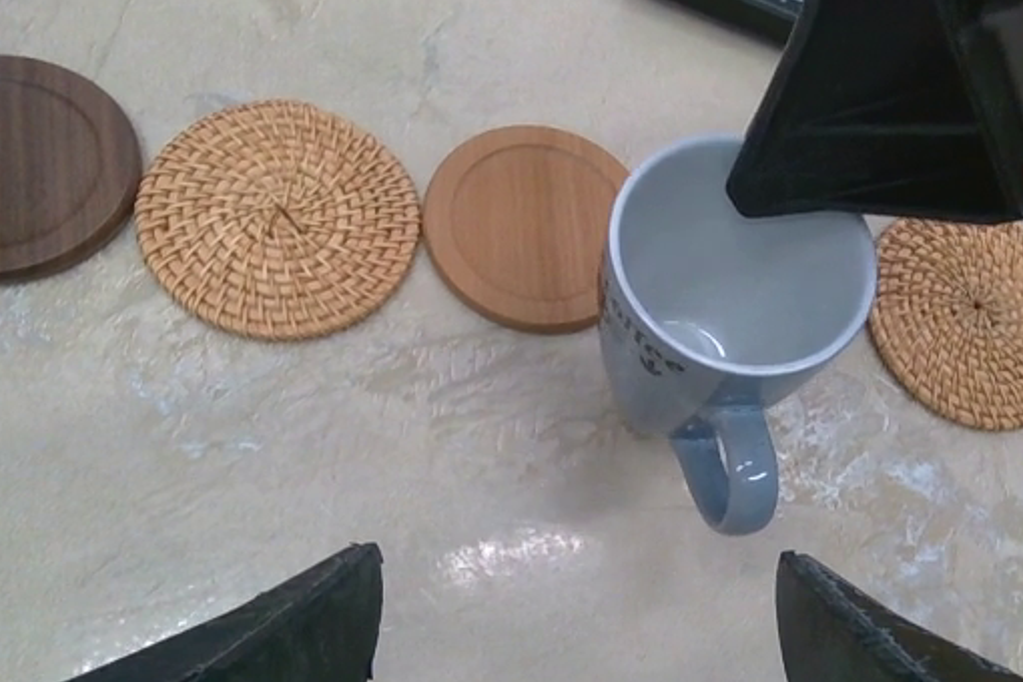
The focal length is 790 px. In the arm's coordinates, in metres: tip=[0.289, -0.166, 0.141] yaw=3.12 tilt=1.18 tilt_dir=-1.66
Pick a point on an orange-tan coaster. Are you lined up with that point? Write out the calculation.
Orange-tan coaster: pixel (275, 211)
Where the gripper would land if lowered straight down: (528, 632)
Offset right in the image ~ -0.099 m
Offset up in the image ~ 0.148 m
Image right, in the arm's axes = (cos(yaw), sin(yaw)) = (cos(3.12), sin(3.12)) = (-1.000, 0.022)
Image up, in the arm's axes = (-sin(yaw), cos(yaw)) = (-0.022, -1.000)
Move = offset right * image right + offset up * image up = -0.099 * (-1.000, 0.022) + 0.148 * (-0.022, -1.000) = (0.096, -0.150) m
New position = tip + move = (0.289, -0.166) + (0.096, -0.150) = (0.385, -0.316) m
Distance to move = sqrt(0.096**2 + (-0.150)**2) = 0.178 m
Lined up (within 0.02 m)? 0.178 >= 0.02, so no
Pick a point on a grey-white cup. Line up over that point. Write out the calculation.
Grey-white cup: pixel (725, 307)
Where the gripper would land if lowered straight down: (528, 632)
Offset right in the image ~ 0.053 m
Offset up in the image ~ 0.094 m
Image right, in the arm's axes = (cos(yaw), sin(yaw)) = (cos(3.12), sin(3.12)) = (-1.000, 0.022)
Image up, in the arm's axes = (-sin(yaw), cos(yaw)) = (-0.022, -1.000)
Move = offset right * image right + offset up * image up = 0.053 * (-1.000, 0.022) + 0.094 * (-0.022, -1.000) = (-0.055, -0.093) m
New position = tip + move = (0.289, -0.166) + (-0.055, -0.093) = (0.234, -0.259) m
Distance to move = sqrt((-0.055)**2 + (-0.093)**2) = 0.108 m
Lined up before the move (within 0.02 m)? 0.108 >= 0.02, so no
